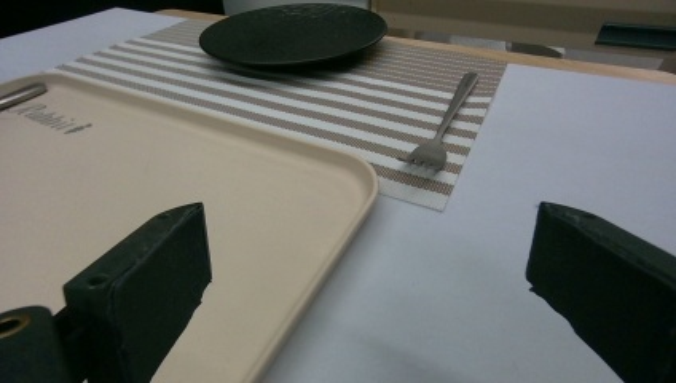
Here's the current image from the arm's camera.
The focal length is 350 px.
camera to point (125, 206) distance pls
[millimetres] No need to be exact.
207 mm
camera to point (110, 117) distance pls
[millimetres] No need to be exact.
291 mm
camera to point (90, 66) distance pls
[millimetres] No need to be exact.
387 mm
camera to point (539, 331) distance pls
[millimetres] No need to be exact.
144 mm
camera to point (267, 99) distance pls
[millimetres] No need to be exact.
309 mm
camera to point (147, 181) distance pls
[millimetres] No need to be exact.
224 mm
